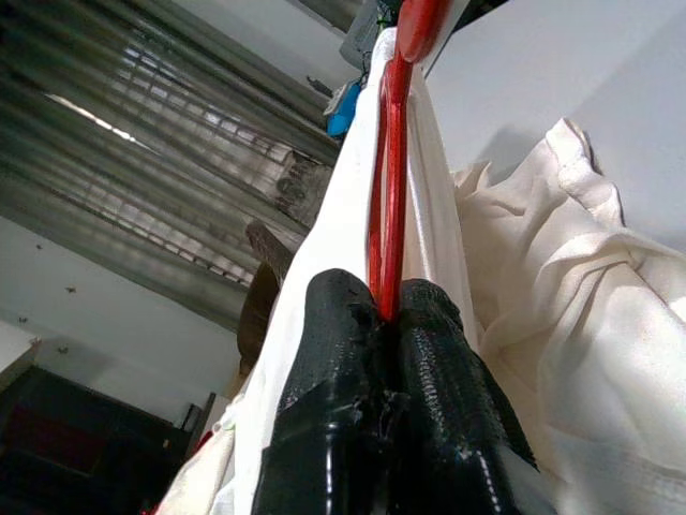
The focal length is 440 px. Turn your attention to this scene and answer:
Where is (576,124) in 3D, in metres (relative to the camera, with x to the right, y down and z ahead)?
(0.129, -0.074, 0.241)

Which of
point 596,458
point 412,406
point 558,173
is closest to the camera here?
point 412,406

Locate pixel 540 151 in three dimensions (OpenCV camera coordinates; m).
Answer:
(0.114, -0.061, 0.252)

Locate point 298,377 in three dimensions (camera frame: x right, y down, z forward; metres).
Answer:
(-0.007, 0.018, 0.064)

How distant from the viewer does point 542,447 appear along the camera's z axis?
161 millimetres

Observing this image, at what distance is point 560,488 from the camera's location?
150mm

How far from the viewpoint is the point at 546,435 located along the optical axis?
0.16 metres

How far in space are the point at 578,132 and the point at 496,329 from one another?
4.82 inches

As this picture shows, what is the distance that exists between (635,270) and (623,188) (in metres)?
0.05

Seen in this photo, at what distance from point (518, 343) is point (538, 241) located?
2.01 inches

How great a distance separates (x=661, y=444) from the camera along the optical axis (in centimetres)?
13.1

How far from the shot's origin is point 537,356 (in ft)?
0.60

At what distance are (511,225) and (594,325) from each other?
0.248 feet

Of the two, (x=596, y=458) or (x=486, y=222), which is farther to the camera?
(x=486, y=222)

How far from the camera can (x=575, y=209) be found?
20.6 centimetres

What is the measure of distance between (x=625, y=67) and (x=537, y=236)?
12.2cm

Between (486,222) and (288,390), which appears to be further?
(486,222)

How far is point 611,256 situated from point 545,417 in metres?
0.07

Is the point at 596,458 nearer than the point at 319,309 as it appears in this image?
No

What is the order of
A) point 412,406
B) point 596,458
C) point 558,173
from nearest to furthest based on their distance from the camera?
point 412,406, point 596,458, point 558,173

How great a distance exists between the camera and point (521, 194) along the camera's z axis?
24.1cm

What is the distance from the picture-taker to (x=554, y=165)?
9.20 inches

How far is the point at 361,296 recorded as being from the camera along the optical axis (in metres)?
0.08
